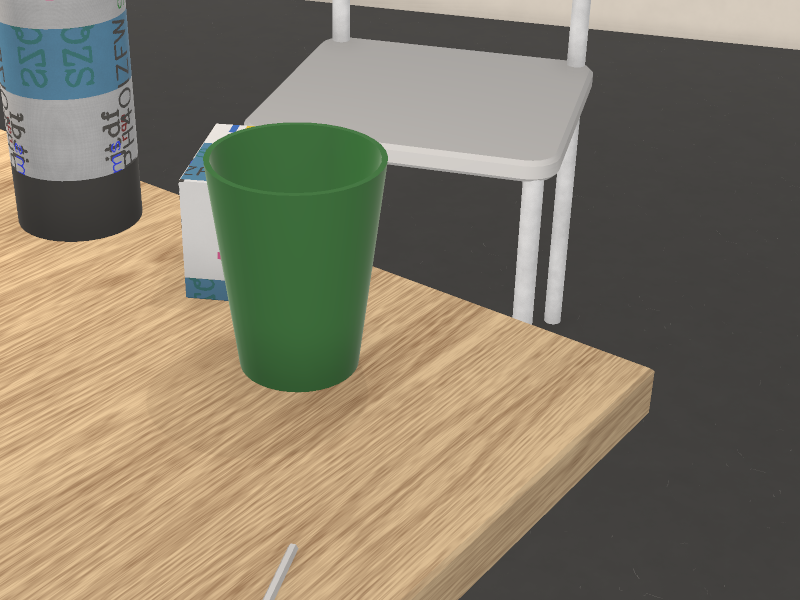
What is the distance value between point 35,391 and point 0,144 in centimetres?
32.4

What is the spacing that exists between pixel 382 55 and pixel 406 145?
36.1 cm

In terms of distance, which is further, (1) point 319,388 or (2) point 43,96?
(2) point 43,96

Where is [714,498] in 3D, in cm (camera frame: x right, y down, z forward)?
(44.1, 27.8, 184.0)

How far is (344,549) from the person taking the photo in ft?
1.81

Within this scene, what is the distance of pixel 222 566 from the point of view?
1.773 ft

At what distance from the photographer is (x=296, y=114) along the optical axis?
1.83m

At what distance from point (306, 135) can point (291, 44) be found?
2.92 metres

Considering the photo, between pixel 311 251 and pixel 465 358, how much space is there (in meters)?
0.12

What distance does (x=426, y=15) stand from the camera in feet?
12.32

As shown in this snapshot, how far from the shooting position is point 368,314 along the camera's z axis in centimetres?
72.3

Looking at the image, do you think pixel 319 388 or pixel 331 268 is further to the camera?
pixel 319 388

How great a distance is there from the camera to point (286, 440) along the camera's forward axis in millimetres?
618

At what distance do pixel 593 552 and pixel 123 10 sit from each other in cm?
117.4

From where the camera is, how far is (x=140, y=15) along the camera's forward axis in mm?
3696

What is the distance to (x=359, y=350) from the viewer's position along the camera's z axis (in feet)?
2.20

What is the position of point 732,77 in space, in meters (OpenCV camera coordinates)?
(0.851, -0.569, 3.359)

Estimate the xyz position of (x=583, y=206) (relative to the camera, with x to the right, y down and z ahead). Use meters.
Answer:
(0.373, -0.190, 2.665)

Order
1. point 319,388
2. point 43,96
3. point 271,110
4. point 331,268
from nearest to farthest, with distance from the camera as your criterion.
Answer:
point 331,268, point 319,388, point 43,96, point 271,110

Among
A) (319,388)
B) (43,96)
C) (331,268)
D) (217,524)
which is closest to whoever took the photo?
(217,524)

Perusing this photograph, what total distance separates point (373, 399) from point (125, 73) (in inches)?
10.35

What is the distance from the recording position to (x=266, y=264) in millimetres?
610
